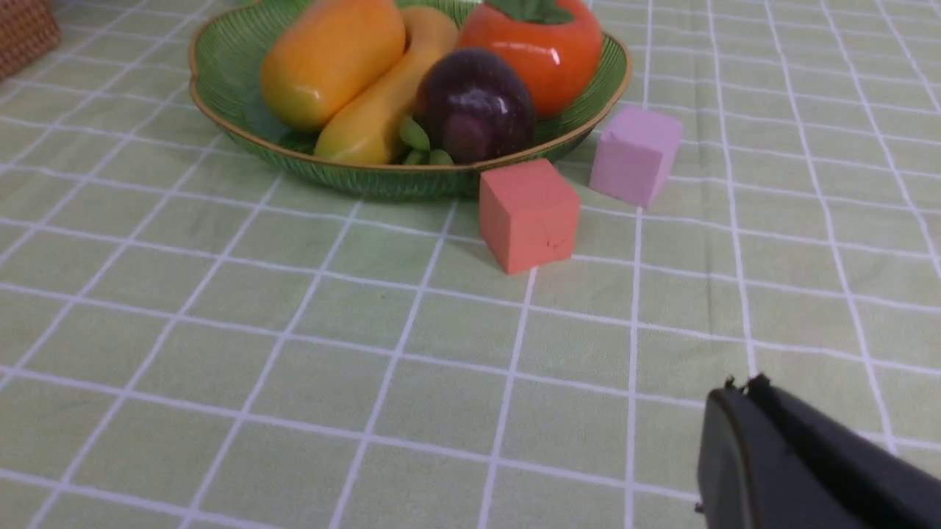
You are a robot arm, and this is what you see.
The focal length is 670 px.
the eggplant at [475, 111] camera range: 32.0 cm
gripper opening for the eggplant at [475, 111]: 6.0 cm
